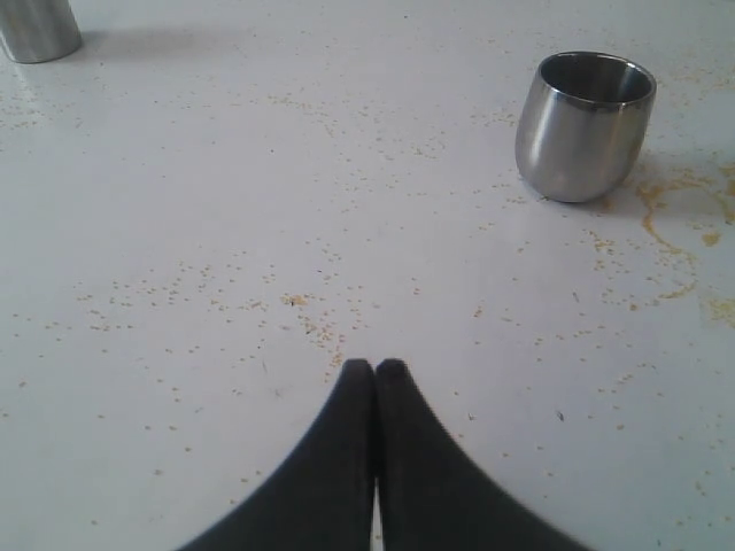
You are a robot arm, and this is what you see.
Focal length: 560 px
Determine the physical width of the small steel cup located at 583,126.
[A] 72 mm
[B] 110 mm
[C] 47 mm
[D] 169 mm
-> A
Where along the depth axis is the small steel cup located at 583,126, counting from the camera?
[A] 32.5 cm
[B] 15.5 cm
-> A
